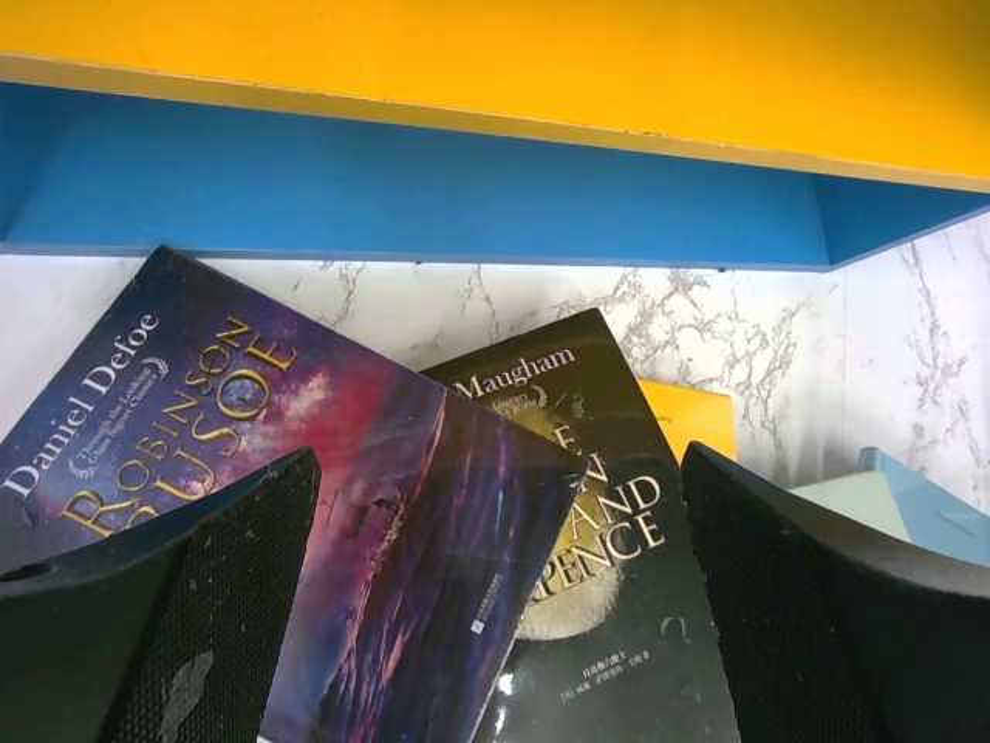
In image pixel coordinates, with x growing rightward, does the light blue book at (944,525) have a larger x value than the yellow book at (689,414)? yes
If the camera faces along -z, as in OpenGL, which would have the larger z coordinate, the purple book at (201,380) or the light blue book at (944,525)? the purple book
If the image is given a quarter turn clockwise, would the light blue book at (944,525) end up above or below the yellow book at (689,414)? below
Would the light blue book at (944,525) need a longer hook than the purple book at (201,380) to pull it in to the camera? yes
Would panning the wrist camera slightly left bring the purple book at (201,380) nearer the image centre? yes
